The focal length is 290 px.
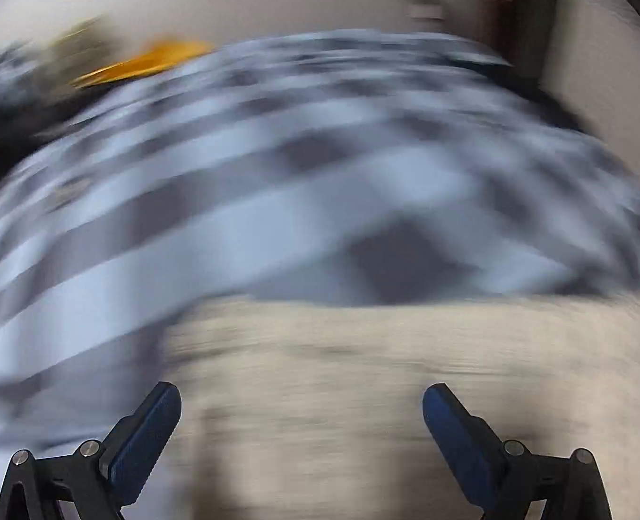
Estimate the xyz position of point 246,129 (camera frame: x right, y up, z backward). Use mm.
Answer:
(-83, 154, -310)

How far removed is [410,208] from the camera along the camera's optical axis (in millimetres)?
222

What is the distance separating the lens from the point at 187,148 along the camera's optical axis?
0.29 metres

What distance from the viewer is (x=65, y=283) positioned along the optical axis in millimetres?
183

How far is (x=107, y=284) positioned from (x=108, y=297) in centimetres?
1.3

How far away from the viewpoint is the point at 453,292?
17.1cm

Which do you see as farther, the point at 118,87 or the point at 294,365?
the point at 118,87

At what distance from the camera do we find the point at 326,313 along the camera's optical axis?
0.16m

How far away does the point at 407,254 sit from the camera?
0.19 m

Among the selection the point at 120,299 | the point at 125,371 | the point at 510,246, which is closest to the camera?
the point at 125,371

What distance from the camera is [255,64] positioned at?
475mm

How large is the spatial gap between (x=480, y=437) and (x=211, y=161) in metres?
0.30

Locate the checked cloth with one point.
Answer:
[250, 184]

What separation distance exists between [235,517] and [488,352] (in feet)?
0.53

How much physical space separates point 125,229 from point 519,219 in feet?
1.17

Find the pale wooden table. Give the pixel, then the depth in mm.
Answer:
[345, 374], 136 mm

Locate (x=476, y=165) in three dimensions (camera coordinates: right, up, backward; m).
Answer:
(0.167, 0.106, -0.271)

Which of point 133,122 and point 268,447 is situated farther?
point 133,122

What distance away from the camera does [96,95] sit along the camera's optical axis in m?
0.49
